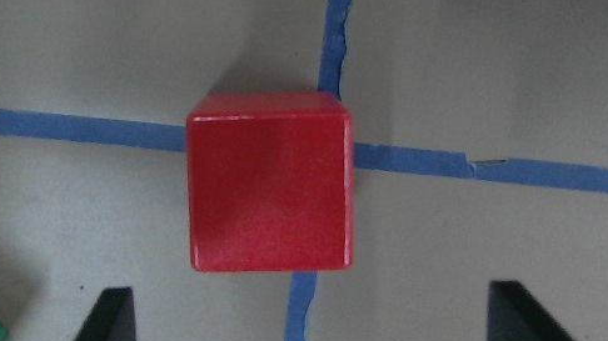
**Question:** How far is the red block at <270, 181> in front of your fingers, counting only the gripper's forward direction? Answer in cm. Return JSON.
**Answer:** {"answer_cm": 1.5}

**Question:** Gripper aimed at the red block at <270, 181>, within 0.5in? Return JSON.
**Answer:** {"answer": false}

